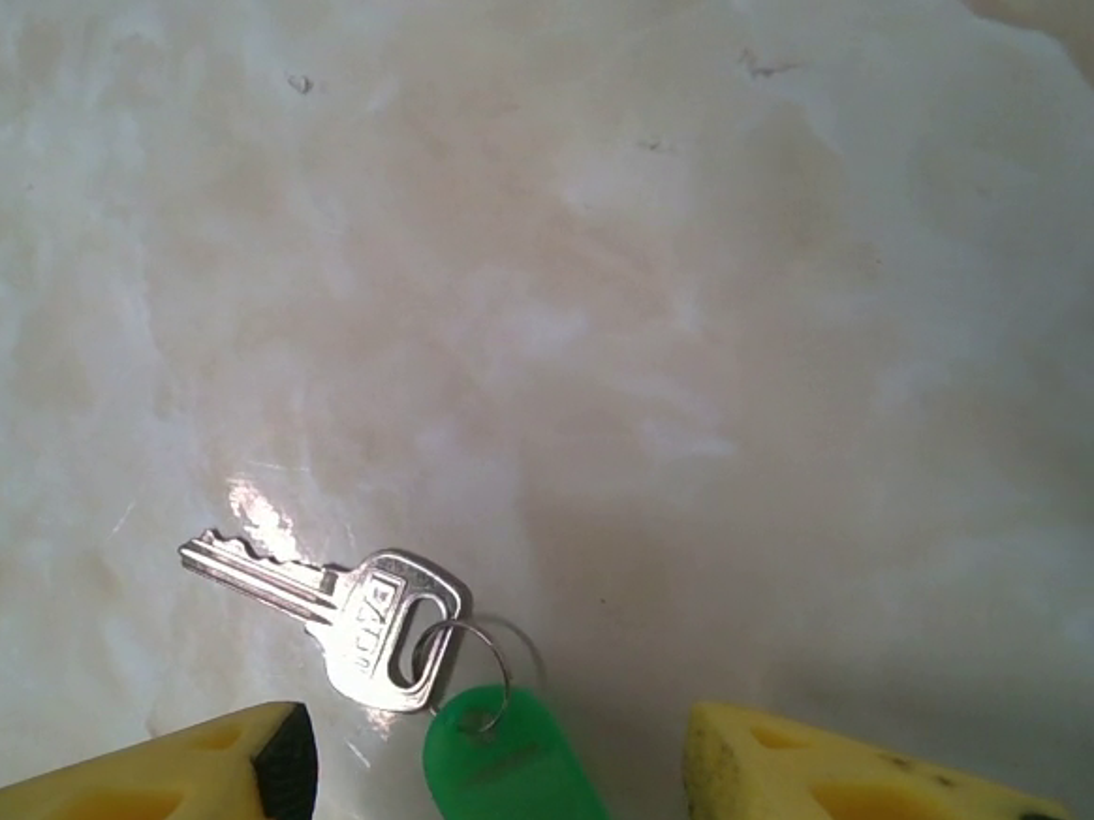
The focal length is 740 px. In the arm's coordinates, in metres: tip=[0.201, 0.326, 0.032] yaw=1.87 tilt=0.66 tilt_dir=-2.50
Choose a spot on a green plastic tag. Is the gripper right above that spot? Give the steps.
Green plastic tag: at (515, 798)
Where the gripper would land: (529, 713)
Offset right in the image: about -0.001 m
Offset up in the image: about -0.011 m
Image right, in the arm's axes = (cos(yaw), sin(yaw)) = (cos(1.87), sin(1.87)) = (-0.295, 0.956)
Image up, in the arm's axes = (-sin(yaw), cos(yaw)) = (-0.956, -0.295)
Move = offset right * image right + offset up * image up = -0.001 * (-0.295, 0.956) + (-0.011) * (-0.956, -0.295) = (0.011, 0.002) m
Goal = tip + move = (0.201, 0.326) + (0.011, 0.002) = (0.212, 0.328) m
Length of the move = sqrt(0.011^2 + 0.002^2) = 0.011 m
Lined up (within 0.02 m)? 0.011 < 0.02, so yes
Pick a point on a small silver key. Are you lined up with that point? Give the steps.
Small silver key: at (356, 610)
Where the gripper would land: (529, 713)
Offset right in the image: about -0.029 m
Offset up in the image: about 0.015 m
Image right, in the arm's axes = (cos(yaw), sin(yaw)) = (cos(1.87), sin(1.87)) = (-0.295, 0.956)
Image up, in the arm's axes = (-sin(yaw), cos(yaw)) = (-0.956, -0.295)
Move = offset right * image right + offset up * image up = -0.029 * (-0.295, 0.956) + 0.015 * (-0.956, -0.295) = (-0.006, -0.032) m
Goal = tip + move = (0.201, 0.326) + (-0.006, -0.032) = (0.195, 0.294) m
Length of the move = sqrt((-0.006)^2 + (-0.032)^2) = 0.033 m
Lined up (within 0.02 m)? 0.033 >= 0.02, so no
